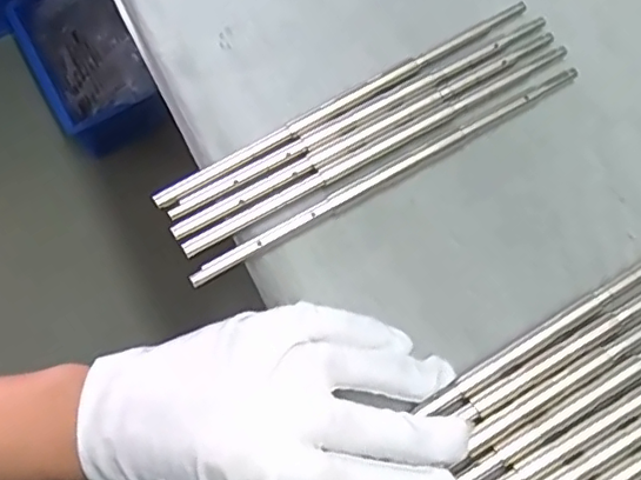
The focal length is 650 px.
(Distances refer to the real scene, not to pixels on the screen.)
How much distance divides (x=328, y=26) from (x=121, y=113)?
0.778 m

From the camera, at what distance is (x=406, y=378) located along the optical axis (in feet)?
0.889

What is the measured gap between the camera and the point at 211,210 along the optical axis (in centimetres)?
30.3

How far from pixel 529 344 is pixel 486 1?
0.592ft

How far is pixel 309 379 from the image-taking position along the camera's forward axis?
25.6 cm

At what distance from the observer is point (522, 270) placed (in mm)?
301

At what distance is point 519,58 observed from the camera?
33.1 cm

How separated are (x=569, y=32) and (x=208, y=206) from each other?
0.671 ft

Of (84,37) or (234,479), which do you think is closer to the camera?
(234,479)

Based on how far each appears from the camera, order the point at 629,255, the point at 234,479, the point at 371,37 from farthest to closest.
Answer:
the point at 371,37 → the point at 629,255 → the point at 234,479

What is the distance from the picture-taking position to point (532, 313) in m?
0.292

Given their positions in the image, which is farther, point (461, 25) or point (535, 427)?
point (461, 25)

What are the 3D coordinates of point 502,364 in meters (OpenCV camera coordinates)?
(0.077, 0.053, 0.279)

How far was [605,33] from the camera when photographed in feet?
1.110

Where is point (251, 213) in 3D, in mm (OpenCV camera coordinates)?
(-32, -12, 305)

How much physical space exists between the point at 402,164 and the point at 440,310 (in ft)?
0.234

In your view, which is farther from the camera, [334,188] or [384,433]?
[334,188]

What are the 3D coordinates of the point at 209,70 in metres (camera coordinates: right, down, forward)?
(-0.057, -0.088, 0.337)

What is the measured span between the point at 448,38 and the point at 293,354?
0.182 metres

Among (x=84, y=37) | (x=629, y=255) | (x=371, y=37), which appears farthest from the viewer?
(x=84, y=37)

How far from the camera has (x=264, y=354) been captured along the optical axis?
0.859 ft

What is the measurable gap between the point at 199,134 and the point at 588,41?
20.4 cm

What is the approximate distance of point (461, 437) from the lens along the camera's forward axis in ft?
0.848
